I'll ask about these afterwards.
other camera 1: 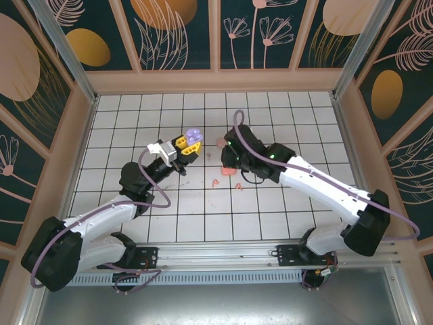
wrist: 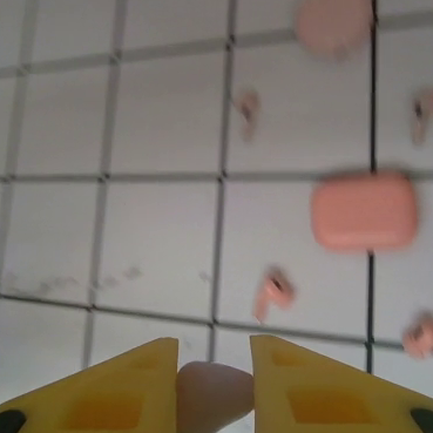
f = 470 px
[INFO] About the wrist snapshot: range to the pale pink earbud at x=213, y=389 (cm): 9
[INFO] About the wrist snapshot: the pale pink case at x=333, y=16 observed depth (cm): 29
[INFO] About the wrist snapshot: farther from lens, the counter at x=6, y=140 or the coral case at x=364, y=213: counter
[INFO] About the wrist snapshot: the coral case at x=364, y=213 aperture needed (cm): 6
